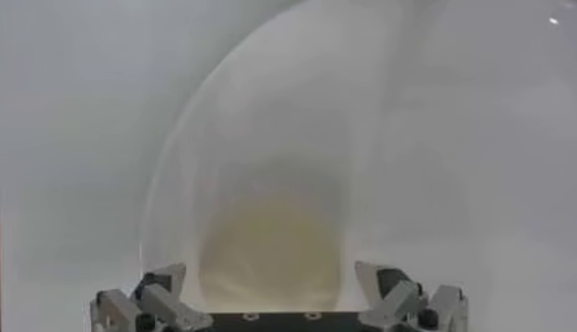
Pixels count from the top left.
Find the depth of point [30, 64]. The camera sees point [30, 64] at a depth of 9.5 in.
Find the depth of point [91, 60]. The camera sees point [91, 60] at a depth of 9.6 in.
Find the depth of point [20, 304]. The camera sees point [20, 304] at a depth of 9.6 in.
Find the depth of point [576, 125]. The camera sees point [576, 125] at a depth of 9.9 in.
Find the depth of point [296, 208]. The camera sees point [296, 208] at a depth of 9.7 in.
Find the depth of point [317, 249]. The camera sees point [317, 249] at a depth of 9.8 in.
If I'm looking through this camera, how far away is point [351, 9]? In camera coordinates, point [351, 9] has a depth of 9.1 in.
